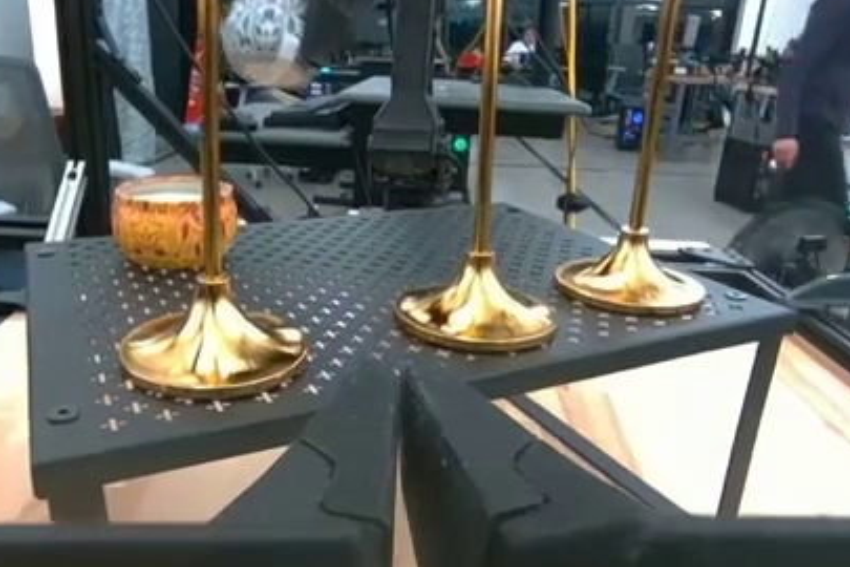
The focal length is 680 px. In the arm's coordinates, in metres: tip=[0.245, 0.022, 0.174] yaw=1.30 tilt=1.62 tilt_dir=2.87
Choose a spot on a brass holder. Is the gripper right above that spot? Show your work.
Brass holder: pixel (206, 353)
Going straight down, the gripper lands: below the image
Offset right in the image ~ -0.051 m
Offset up in the image ~ 0.109 m
Image right, in the arm's axes = (cos(yaw), sin(yaw)) = (cos(1.30), sin(1.30)) = (0.267, 0.964)
Image up, in the arm's axes = (-sin(yaw), cos(yaw)) = (-0.964, 0.267)
Move = offset right * image right + offset up * image up = -0.051 * (0.267, 0.964) + 0.109 * (-0.964, 0.267) = (-0.119, -0.020) m
Target = tip + move = (0.245, 0.022) + (-0.119, -0.020) = (0.126, 0.002) m
Length of the move = sqrt((-0.119)**2 + (-0.020)**2) = 0.121 m
Lined up (within 0.02 m)? 0.121 >= 0.02, so no
